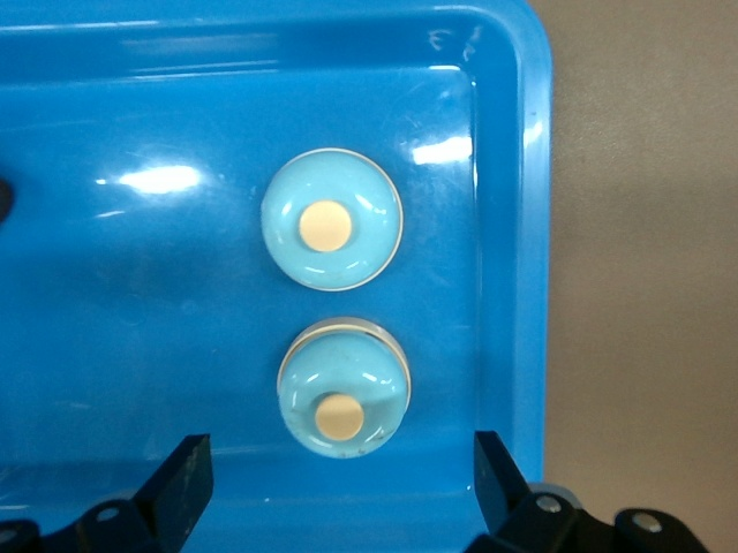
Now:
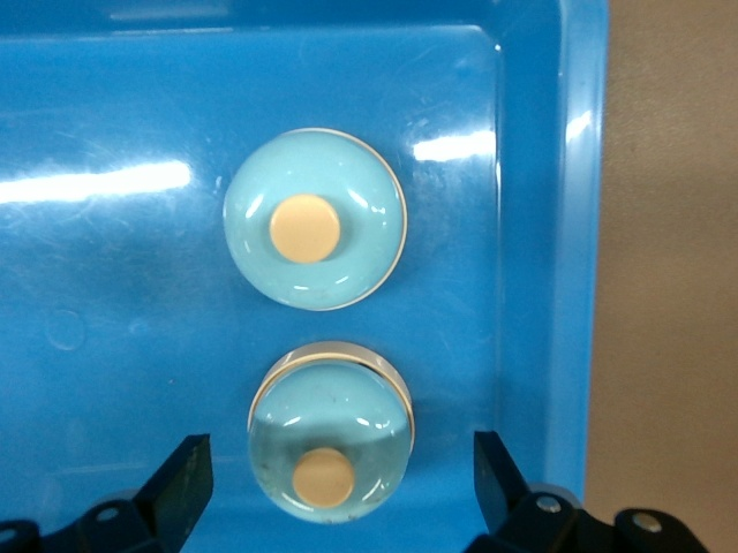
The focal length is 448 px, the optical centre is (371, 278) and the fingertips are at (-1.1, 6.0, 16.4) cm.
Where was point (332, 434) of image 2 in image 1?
[346, 386]
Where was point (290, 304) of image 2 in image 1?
[311, 286]
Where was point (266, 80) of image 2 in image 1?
[290, 109]
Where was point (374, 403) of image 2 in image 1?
[378, 364]
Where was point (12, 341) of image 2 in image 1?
[88, 319]
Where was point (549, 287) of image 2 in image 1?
[513, 271]
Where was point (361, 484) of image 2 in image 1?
[368, 424]
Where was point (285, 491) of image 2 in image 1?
[309, 430]
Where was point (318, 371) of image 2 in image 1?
[334, 338]
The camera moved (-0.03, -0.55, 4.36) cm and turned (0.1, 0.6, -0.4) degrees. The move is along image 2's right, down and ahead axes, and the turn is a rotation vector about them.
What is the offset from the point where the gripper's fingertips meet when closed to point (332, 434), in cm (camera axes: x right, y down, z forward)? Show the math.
Same point in image 1: (346, 386)
Lens distortion: small
Corrected for the turn = (346, 386) rotated by (-0.1, -0.6, 0.4) degrees = (341, 387)
Shift in y = 387 - 434 = -47 px
Pixels from centre = 387 - 278 = 109 px
Depth = (focal length × move down - pixels from centre × move ahead) / shift = (448 × (-0.55) - 109 × 4.36) / (-47) = (-246.4 - 475.24) / (-47) = -721.64 / (-47) = 15.4 cm
Right of the camera = (x - centre x) × depth / focal length = (332 - 371) × 15.4 / 448 = -1.3 cm
Down from the camera = (y - centre y) × depth / focal length = (434 - 278) × 15.4 / 448 = 5.4 cm
From the fingertips = (right, down, depth) - fingertips = (-1.3, 5.4, 15.4) - (-1.1, 6.0, 16.4) = (-0.2, -0.6, -1.0) cm
Between the fingers? yes
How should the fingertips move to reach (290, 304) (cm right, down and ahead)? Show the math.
Same point in image 1: (311, 286)
Lens distortion: small
Corrected for the turn = (311, 286) rotated by (-0.1, -0.6, 0.4) degrees = (306, 286)
Shift in y = 286 - 304 = -18 px
Pixels from centre = 286 - 278 = 8 px
Depth = (focal length × move down - pixels from centre × move ahead) / shift = (448 × (-0.55) - 8 × 4.36) / (-18) = (-246.4 - 34.88) / (-18) = -281.28 / (-18) = 15.6 cm
Right of the camera = (x - centre x) × depth / focal length = (290 - 371) × 15.6 / 448 = -2.8 cm
Down from the camera = (y - centre y) × depth / focal length = (304 - 278) × 15.6 / 448 = 0.9 cm
From the fingertips = (right, down, depth) - fingertips = (-2.8, 0.9, 15.6) - (-1.1, 6.0, 16.4) = (-1.7, -5.1, -0.8) cm
Between the fingers? no
